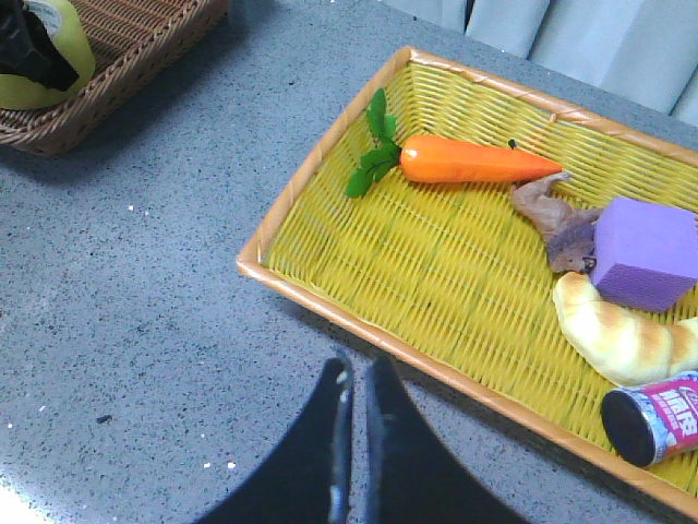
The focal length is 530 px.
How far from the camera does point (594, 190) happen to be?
475 millimetres

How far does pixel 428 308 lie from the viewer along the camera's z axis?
0.41 meters

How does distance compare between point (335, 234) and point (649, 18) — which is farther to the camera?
point (649, 18)

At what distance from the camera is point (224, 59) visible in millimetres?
571

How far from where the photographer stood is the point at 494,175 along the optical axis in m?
0.46

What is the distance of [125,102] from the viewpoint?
20.45 inches

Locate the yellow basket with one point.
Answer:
(436, 263)

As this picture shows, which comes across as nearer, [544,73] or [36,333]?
[36,333]

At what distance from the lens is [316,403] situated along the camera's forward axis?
0.09 metres

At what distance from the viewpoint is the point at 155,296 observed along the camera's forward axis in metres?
0.41

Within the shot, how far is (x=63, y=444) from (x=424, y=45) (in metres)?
0.52

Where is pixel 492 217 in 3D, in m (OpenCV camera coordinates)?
(0.122, -0.029, 0.469)

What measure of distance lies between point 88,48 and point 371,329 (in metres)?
0.39

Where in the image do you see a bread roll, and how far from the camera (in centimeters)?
(622, 333), 37.0 centimeters

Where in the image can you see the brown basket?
(132, 45)

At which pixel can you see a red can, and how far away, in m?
[654,415], 0.324 m

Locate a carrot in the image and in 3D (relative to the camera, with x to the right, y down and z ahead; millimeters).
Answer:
[474, 163], at (104, -74, 456)

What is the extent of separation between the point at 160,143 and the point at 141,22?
0.553 ft

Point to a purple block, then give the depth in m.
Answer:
(646, 254), 0.385 m

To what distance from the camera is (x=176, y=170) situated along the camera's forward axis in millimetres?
479

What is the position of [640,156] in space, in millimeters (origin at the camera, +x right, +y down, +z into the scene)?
(241, -78, 451)

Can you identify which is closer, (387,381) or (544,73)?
(387,381)

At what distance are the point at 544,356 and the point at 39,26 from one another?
45.6 centimetres
